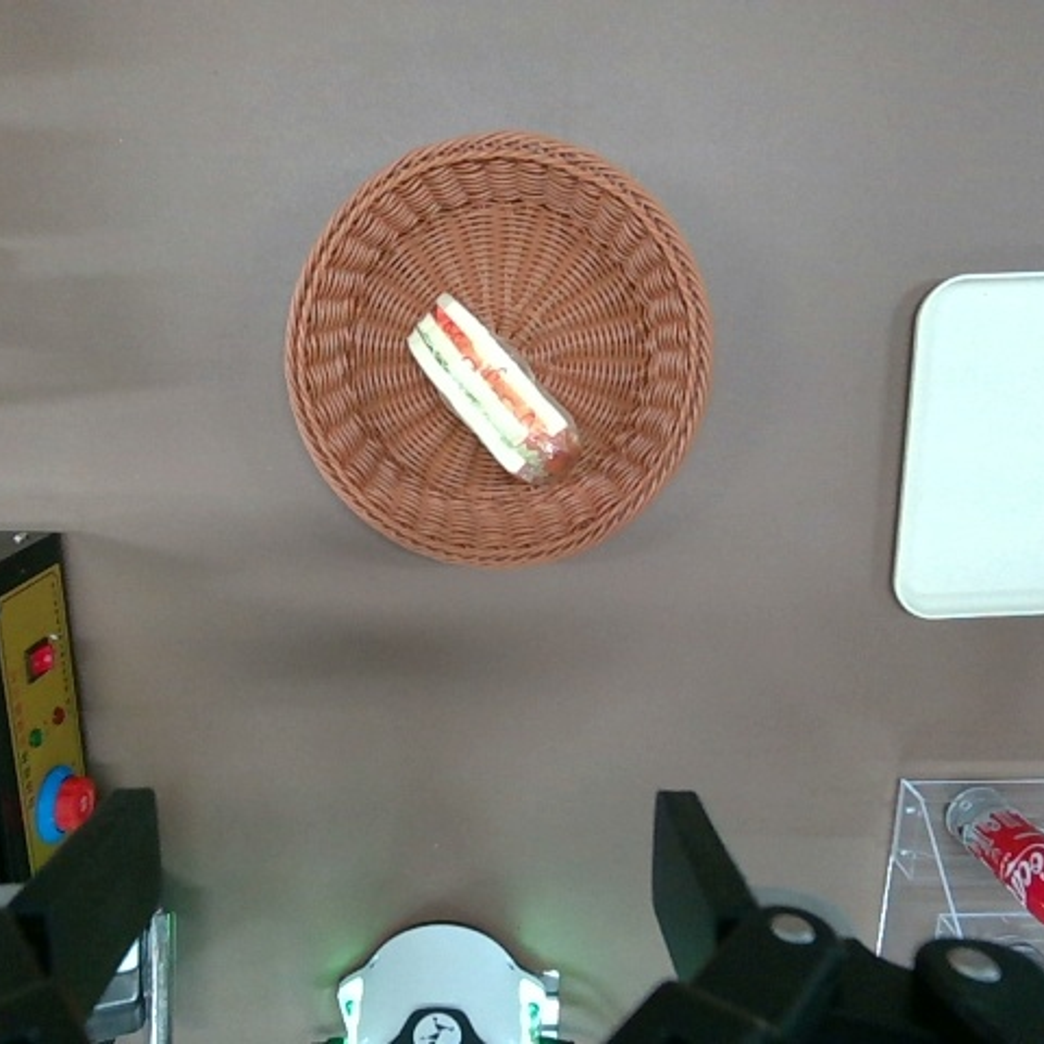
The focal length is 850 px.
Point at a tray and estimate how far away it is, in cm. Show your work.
Position in the image: (1032, 499)
Edge pixels: (1029, 275), (1029, 614)
Apparent size = 614 - 275 = 339 px
Physical size ≈ 26.5 cm
Distance from the camera = focal length × physical size / apparent size = 850 × 26.5 / 339 = 66.4 cm
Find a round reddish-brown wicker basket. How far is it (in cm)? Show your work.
Position in the image: (525, 227)
Edge pixels: (499, 133), (499, 564)
Apparent size = 564 - 133 = 431 px
Physical size ≈ 29.2 cm
Distance from the camera = focal length × physical size / apparent size = 850 × 29.2 / 431 = 57.6 cm
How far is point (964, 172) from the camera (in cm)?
59.9
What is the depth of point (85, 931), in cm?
12.0
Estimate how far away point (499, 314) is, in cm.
61.4
